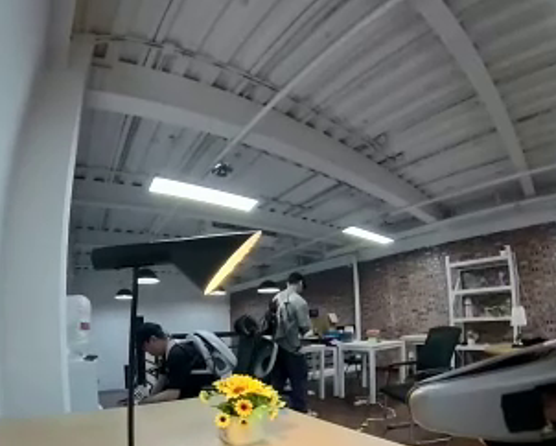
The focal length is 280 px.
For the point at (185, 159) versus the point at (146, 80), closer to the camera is the point at (146, 80).
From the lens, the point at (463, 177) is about 393 cm away.
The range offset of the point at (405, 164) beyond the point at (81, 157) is 93 cm.
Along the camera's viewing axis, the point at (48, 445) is 36 cm out.
